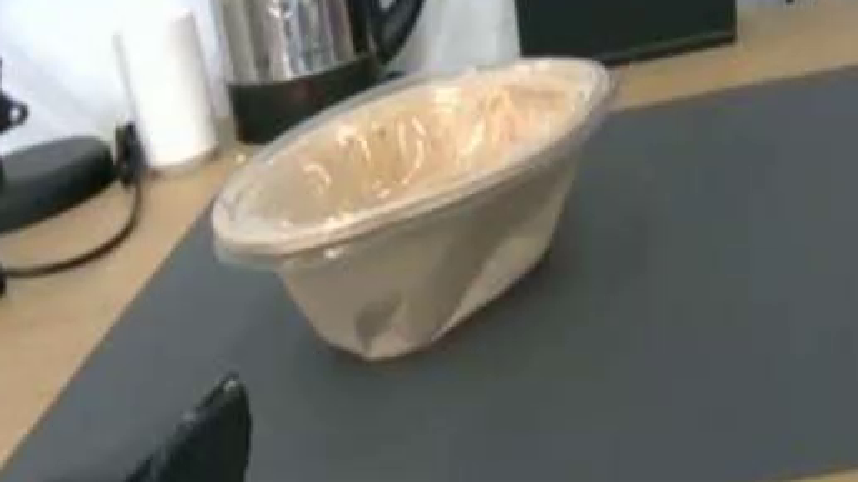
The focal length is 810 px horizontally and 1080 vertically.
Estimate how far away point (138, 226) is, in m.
0.605
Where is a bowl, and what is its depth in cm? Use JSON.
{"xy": [404, 206], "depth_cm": 30.6}
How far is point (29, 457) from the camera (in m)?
0.360
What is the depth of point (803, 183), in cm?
44.9
